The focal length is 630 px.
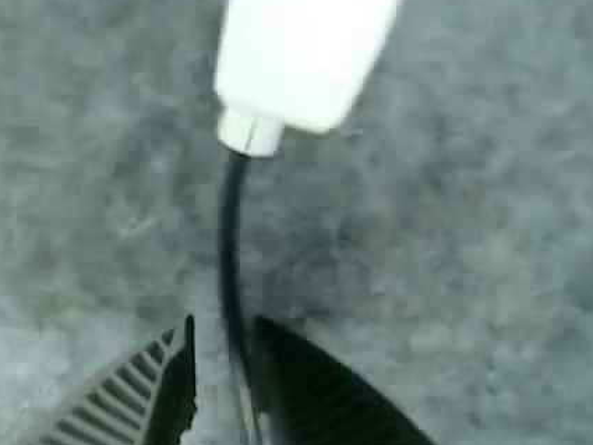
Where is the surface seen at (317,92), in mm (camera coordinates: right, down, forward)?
(3, -18, 88)

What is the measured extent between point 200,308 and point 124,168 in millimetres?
31

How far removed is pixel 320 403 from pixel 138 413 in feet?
0.092

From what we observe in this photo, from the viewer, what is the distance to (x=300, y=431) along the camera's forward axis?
0.308 ft

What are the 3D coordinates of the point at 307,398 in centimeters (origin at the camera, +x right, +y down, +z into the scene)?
(0.2, 2.8, 10.1)

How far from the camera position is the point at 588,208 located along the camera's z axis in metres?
0.115

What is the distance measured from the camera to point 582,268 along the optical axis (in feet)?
0.391

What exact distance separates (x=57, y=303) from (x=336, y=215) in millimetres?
56

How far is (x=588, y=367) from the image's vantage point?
0.418 feet

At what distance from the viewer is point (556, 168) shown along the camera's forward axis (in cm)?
11.2

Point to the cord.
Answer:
[230, 236]

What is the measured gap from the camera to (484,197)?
0.373 feet

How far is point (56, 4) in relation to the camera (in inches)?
3.89

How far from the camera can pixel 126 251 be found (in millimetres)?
116
